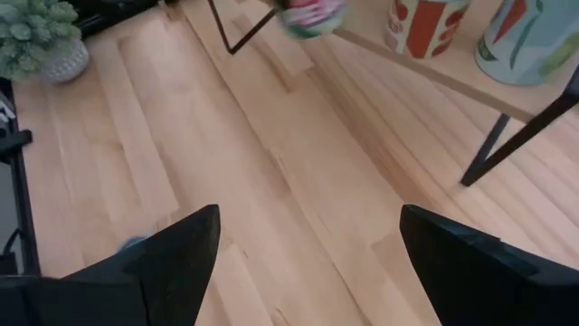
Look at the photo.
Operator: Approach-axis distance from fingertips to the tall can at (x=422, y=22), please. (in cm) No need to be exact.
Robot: I'd say 16 cm.
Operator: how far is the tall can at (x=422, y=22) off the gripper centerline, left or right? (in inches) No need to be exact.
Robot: Roughly 4 in right.
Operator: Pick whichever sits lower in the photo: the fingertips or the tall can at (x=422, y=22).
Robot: The fingertips are lower in the photo.
